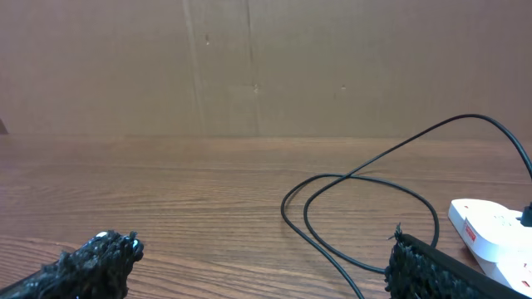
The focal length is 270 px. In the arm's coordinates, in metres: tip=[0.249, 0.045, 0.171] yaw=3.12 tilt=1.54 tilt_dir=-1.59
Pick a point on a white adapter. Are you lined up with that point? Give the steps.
White adapter: at (495, 236)
Where the gripper would land if it went straight down: below the picture
Offset right in the picture ≈ 0.210 m
Offset up in the picture ≈ 0.122 m
Picture right, in the arm's axes = (cos(yaw), sin(yaw)) = (cos(3.12), sin(3.12)) = (-1.000, 0.022)
Picture up, in the arm's axes = (-sin(yaw), cos(yaw)) = (-0.022, -1.000)
Move = offset right * picture right + offset up * picture up = 0.210 * (-1.000, 0.022) + 0.122 * (-0.022, -1.000) = (-0.213, -0.117) m
New position = tip + move = (0.249, 0.045) + (-0.213, -0.117) = (0.036, -0.072) m
Distance to move = sqrt((-0.213)^2 + (-0.117)^2) = 0.243 m
Lined up (within 0.02 m)? 0.243 >= 0.02, so no
